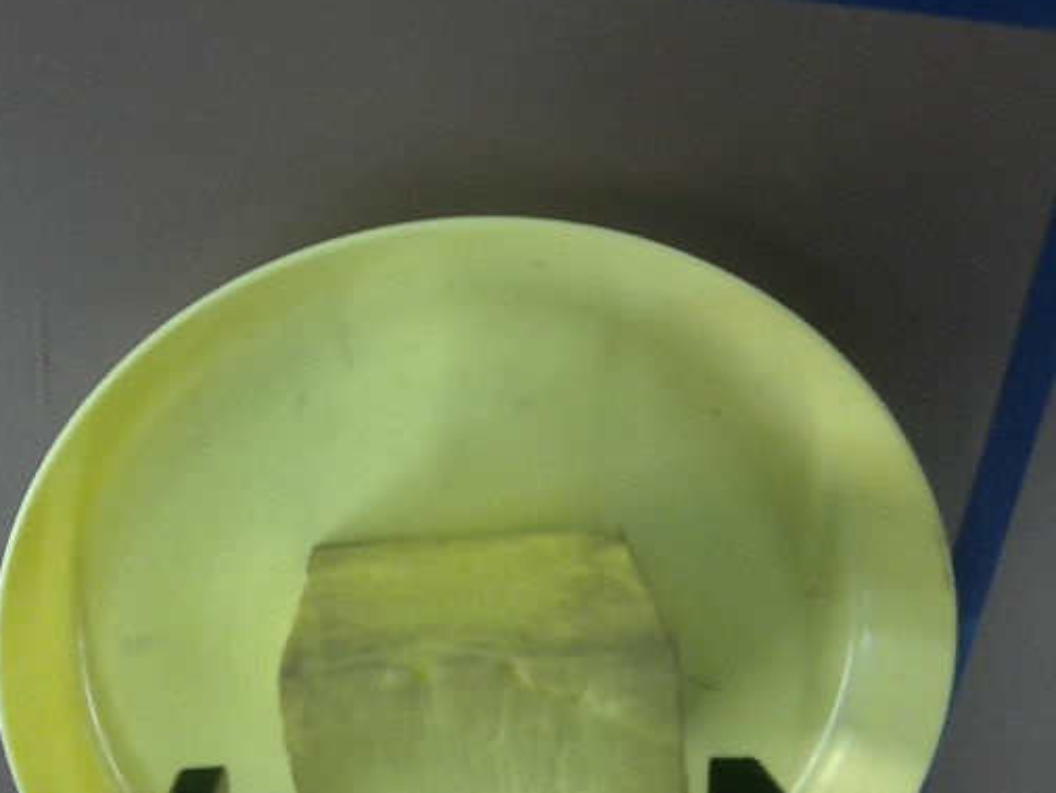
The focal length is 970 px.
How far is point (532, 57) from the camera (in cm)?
17.0
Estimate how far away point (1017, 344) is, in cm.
18.7
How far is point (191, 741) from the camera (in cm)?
20.9
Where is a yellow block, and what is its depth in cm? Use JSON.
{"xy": [479, 756], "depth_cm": 14.1}
